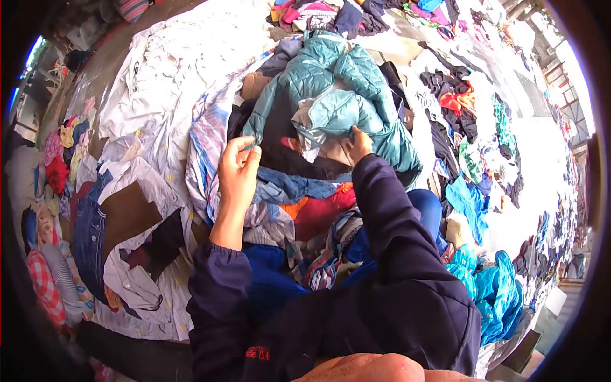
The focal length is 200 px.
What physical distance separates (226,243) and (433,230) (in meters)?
0.50

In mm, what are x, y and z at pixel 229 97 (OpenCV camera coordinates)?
(-339, -391, 810)

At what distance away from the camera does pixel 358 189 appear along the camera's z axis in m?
0.47

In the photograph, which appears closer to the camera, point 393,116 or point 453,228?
point 393,116

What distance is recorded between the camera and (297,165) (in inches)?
30.38

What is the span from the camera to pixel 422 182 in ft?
2.95

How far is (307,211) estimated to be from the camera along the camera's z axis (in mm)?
849

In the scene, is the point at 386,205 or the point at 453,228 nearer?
the point at 386,205

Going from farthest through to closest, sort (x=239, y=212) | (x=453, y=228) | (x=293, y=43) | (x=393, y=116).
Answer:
(x=293, y=43)
(x=453, y=228)
(x=393, y=116)
(x=239, y=212)

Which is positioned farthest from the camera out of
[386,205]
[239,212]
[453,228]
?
[453,228]

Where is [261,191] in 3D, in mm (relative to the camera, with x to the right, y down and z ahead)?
(-157, 38, 746)

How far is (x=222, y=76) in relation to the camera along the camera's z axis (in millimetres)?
972

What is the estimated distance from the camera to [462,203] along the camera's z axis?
0.84 metres

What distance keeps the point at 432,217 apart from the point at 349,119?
39.2 centimetres

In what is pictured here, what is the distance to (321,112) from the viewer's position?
1.774 ft

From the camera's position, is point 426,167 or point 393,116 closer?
point 393,116

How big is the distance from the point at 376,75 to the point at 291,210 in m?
0.69

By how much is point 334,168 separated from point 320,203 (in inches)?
6.37

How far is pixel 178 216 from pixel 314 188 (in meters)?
0.76

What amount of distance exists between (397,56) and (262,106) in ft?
3.48

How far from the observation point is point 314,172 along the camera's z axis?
79.3 cm

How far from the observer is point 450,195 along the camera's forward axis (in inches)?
33.13

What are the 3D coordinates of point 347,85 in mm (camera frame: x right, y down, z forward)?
(169, -355, 647)
